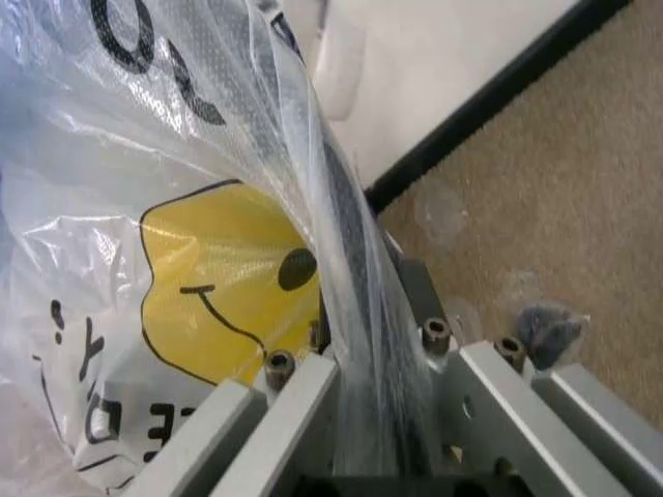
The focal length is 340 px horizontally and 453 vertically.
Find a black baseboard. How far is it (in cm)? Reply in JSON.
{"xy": [560, 40], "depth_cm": 44.5}
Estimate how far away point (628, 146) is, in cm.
39.4
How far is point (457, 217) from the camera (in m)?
0.496
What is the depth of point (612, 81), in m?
0.419
